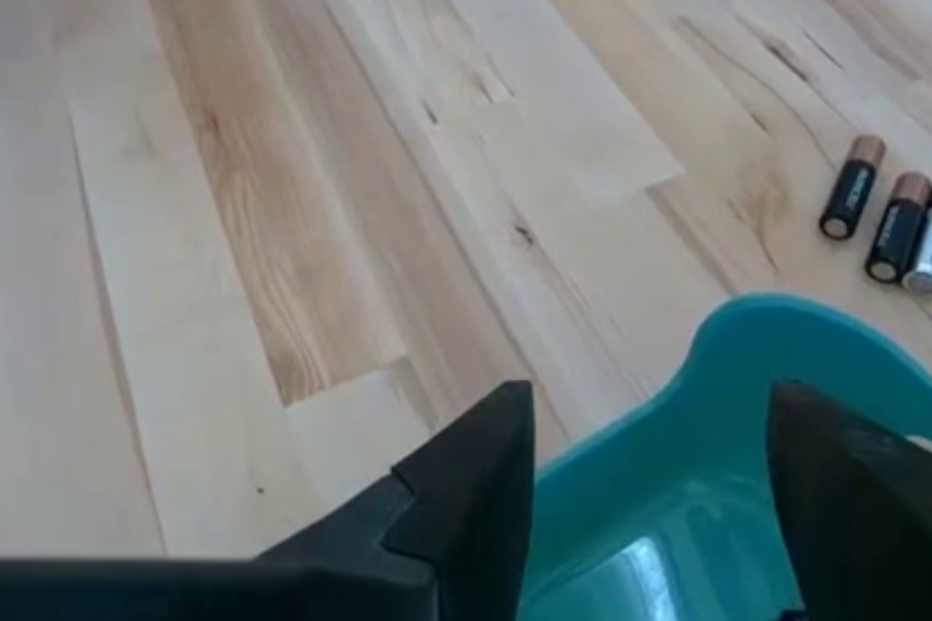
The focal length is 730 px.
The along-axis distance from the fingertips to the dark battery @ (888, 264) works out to 16 centimetres.
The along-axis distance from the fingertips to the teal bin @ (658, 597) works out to 7 centimetres.
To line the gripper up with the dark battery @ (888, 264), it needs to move 10 centimetres right.
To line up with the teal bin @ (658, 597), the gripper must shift right.
